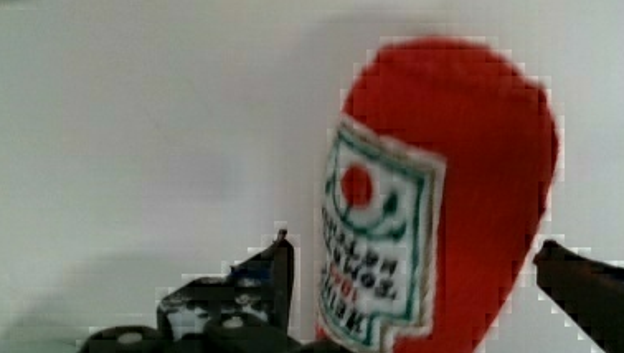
Between the point at (395, 340) and the point at (598, 277), which is further from where the shot was taken? Answer in a sentence.
Answer: The point at (395, 340) is further.
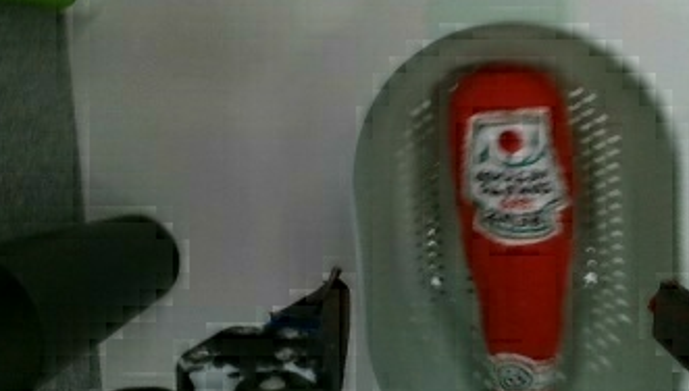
Between the point at (267, 360) and the point at (219, 265), which is further from where the shot was taken? Answer in a sentence.
Answer: The point at (219, 265) is further.
